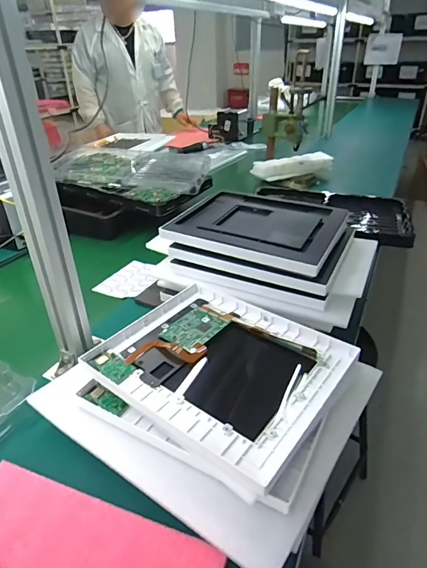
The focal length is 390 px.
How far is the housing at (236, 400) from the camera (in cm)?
55.0
